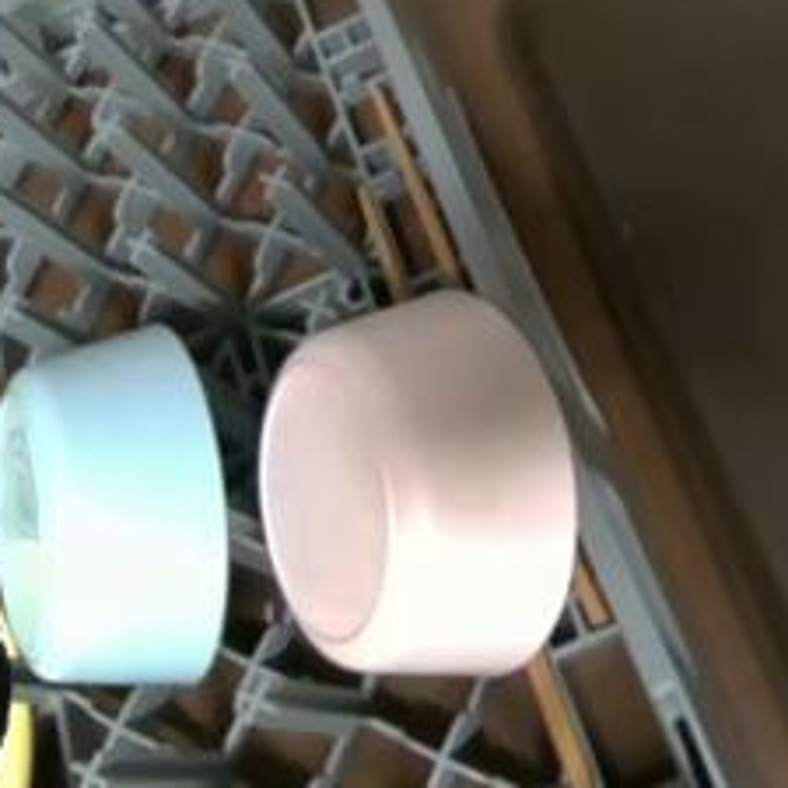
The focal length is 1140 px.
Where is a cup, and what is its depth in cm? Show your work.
Pixel: (422, 523)
Edges: (418, 299), (418, 674)
Span in the image = 674 − 299 = 375 px
True span ≈ 10.5 cm
Depth = focal length × true span ÷ span in the image = 1140 × 10.5 ÷ 375 = 31.9 cm
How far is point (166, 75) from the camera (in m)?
0.529
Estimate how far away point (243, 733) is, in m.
0.391
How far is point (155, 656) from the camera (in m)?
0.338
